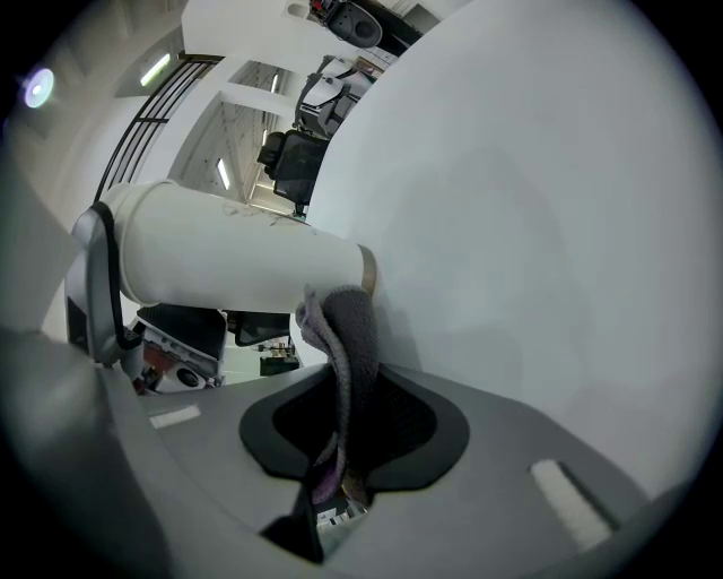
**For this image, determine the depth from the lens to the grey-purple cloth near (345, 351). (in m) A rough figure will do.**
Approx. 0.09 m

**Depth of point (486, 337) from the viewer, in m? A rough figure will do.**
Approx. 0.06 m

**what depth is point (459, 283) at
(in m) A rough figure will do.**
Approx. 0.08 m

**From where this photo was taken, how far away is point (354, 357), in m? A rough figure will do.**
Approx. 0.09 m

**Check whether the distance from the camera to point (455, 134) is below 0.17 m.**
Yes

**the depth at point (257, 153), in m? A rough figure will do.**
Approx. 4.60 m

